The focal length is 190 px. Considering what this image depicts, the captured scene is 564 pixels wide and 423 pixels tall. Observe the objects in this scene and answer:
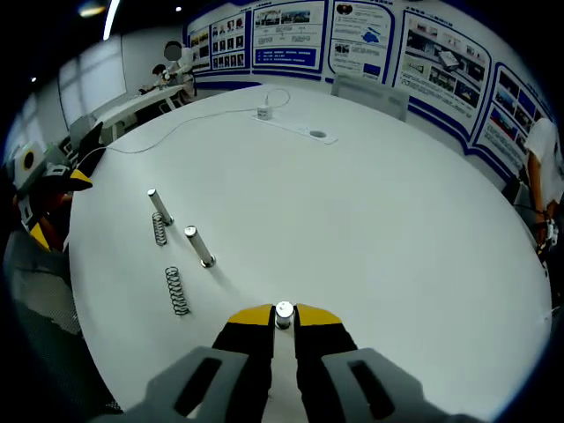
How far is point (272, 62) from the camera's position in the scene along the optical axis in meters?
1.87

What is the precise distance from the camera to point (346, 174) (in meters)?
0.31

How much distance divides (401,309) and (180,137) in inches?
22.20

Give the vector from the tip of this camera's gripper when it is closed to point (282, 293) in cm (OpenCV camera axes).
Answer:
(-0.7, 1.1, 4.7)

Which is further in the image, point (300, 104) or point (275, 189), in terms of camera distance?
point (300, 104)

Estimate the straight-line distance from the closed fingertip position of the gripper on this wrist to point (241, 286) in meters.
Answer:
0.07

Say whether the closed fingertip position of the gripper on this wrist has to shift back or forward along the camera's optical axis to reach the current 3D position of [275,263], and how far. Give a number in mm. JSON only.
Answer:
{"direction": "forward", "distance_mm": 68}

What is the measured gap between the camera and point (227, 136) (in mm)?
392

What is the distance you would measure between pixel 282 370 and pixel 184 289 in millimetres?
126

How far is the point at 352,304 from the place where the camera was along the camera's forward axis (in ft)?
0.54

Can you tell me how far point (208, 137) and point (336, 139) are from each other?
30.7cm

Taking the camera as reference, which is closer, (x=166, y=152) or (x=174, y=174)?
(x=174, y=174)

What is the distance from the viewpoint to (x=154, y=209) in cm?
23.5

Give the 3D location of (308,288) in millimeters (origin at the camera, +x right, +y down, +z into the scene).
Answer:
(24, 70, 176)

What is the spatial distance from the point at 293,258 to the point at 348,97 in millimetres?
968

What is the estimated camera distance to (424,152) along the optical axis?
44.1 cm

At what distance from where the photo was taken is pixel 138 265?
0.570ft

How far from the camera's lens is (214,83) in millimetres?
2744

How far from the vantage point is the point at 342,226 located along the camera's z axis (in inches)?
9.08

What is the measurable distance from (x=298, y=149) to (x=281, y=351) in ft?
1.11

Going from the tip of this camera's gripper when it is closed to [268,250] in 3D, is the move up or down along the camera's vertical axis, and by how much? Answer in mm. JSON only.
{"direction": "up", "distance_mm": 26}

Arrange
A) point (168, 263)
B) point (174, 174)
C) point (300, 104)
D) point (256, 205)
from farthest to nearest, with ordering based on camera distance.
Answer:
point (300, 104)
point (174, 174)
point (256, 205)
point (168, 263)

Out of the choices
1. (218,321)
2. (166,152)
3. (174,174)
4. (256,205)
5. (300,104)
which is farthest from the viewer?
(300,104)

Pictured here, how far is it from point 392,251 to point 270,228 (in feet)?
0.52

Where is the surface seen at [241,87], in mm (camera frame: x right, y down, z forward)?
(-738, -2197, 2499)

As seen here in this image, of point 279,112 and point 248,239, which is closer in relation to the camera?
point 248,239

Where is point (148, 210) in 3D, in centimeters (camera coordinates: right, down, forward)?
(-21.3, -1.3, 23.4)
